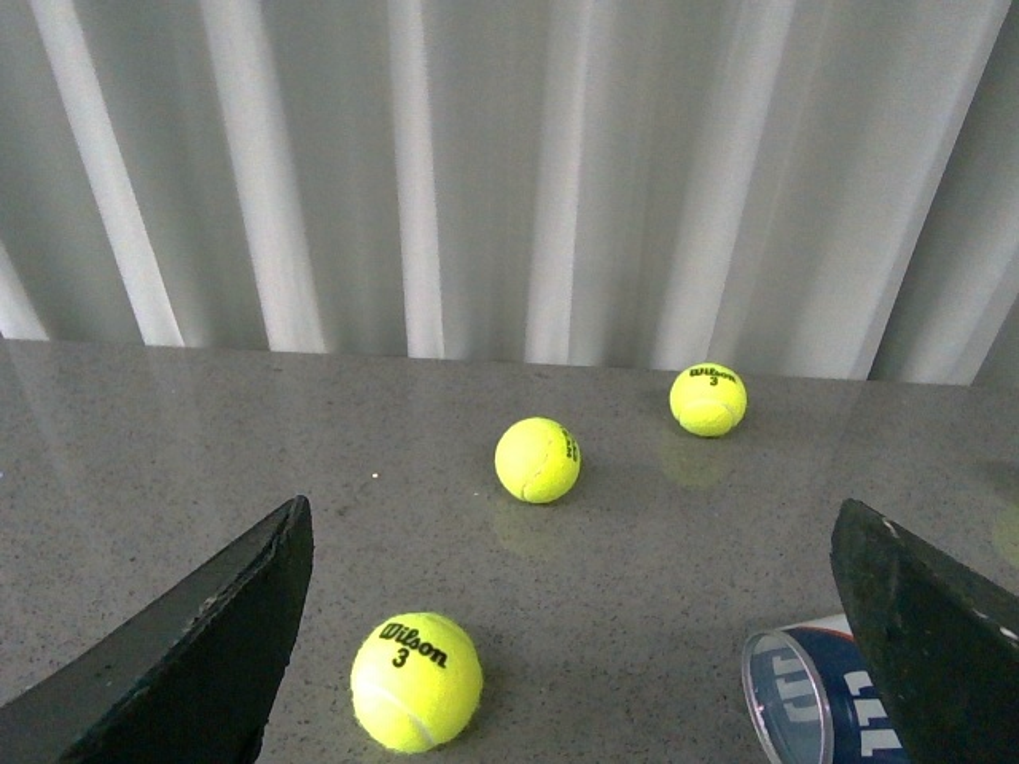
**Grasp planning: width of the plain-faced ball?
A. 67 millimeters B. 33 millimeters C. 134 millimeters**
A

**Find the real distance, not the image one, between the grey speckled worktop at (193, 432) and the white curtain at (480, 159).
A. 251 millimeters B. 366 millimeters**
B

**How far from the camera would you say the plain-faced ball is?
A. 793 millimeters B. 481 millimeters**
B

